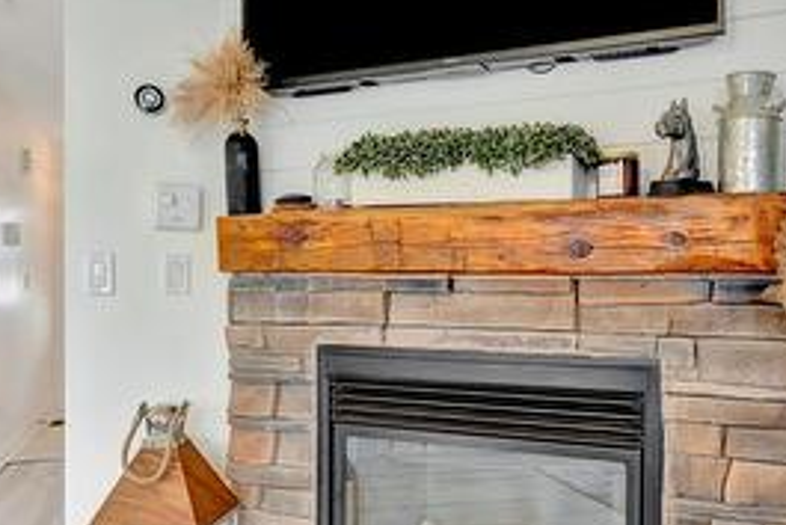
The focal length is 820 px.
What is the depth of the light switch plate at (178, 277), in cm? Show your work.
Edge pixels: (178, 253), (178, 296)
Real size: about 12.3 cm
Size in the image = 296 - 253 = 43 px
Depth = focal length * real size / size in the image = 820 * 12.3 / 43 = 234.6 cm
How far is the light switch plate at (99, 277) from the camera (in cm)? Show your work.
Edge pixels: (101, 251), (101, 297)
Real size: about 12.9 cm
Size in the image = 297 - 251 = 46 px
Depth = focal length * real size / size in the image = 820 * 12.9 / 46 = 230.0 cm
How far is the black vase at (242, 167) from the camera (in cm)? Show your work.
Edge pixels: (239, 129), (244, 215)
Real size: about 23.4 cm
Size in the image = sqrt((244 - 239)^2 + (215 - 129)^2) = 86 px
Depth = focal length * real size / size in the image = 820 * 23.4 / 86 = 223.1 cm
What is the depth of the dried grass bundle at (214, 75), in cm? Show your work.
Edge pixels: (232, 33), (232, 130)
Real size: about 26.2 cm
Size in the image = 130 - 33 = 97 px
Depth = focal length * real size / size in the image = 820 * 26.2 / 97 = 221.5 cm
